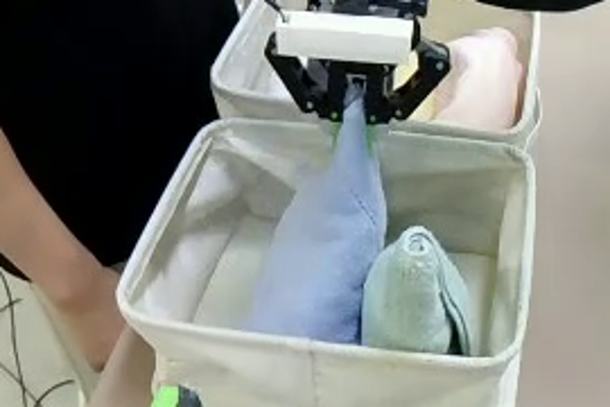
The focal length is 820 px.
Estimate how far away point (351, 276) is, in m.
0.582
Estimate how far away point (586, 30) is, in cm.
104.1
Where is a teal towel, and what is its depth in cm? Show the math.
Pixel: (416, 295)
Edges: (417, 227), (417, 351)
Apparent size = 351 − 227 = 124 px
Actual size ≈ 8.3 cm
Distance = focal length × actual size / apparent size = 820 × 8.3 / 124 = 54.9 cm
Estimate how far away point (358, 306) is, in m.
0.586
